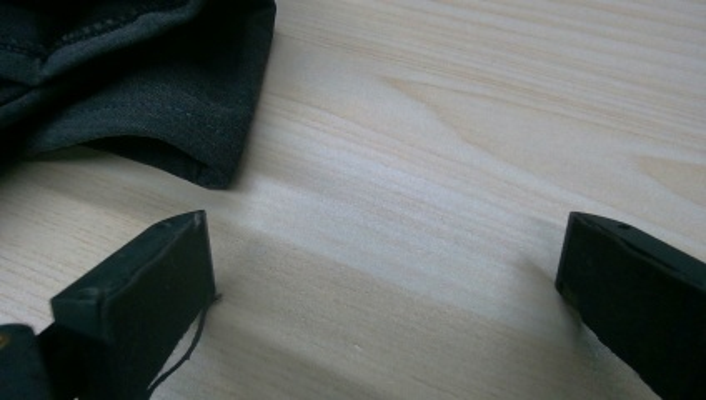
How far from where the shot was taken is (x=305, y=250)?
10.8 cm

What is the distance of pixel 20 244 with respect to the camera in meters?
0.112

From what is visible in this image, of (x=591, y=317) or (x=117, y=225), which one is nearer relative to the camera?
(x=591, y=317)

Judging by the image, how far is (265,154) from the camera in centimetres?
12.4

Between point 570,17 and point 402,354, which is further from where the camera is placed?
point 570,17

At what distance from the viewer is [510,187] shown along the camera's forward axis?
0.114m

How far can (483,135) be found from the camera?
124 millimetres

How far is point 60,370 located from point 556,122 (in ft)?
0.477

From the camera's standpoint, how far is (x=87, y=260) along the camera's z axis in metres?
0.110

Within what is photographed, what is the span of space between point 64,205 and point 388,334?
113 millimetres

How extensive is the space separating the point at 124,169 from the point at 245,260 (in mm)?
47

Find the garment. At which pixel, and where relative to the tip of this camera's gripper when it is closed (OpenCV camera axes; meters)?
(152, 85), offset (-0.075, -0.044, 0.007)

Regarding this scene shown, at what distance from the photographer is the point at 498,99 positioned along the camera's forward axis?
131mm

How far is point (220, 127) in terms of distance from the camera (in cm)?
10.5

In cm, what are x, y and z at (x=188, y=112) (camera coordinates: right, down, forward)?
(-4.7, -2.5, 10.3)

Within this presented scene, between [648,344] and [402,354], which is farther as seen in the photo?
[402,354]

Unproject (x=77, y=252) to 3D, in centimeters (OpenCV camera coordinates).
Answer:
(-8.5, 1.6, 11.2)

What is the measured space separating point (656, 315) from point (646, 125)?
0.302 feet
